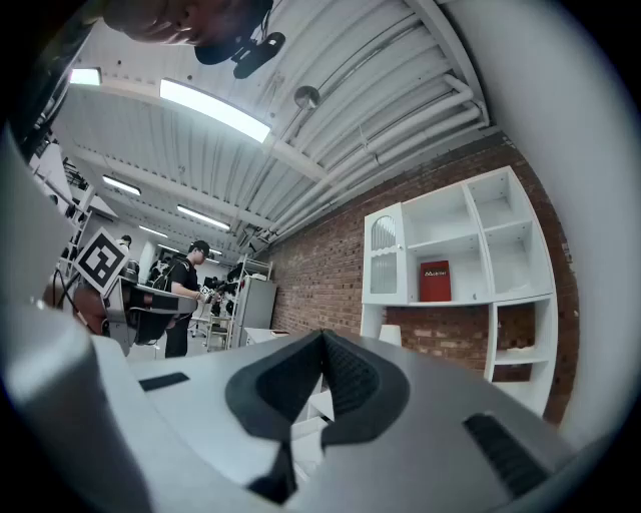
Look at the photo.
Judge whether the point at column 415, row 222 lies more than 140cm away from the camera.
No.
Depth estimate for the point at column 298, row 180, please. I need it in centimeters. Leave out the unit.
221
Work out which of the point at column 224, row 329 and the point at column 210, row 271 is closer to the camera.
point at column 224, row 329
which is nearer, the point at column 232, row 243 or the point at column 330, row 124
point at column 330, row 124
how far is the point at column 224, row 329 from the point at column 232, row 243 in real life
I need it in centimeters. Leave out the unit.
319
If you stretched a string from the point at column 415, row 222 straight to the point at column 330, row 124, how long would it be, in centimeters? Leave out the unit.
138
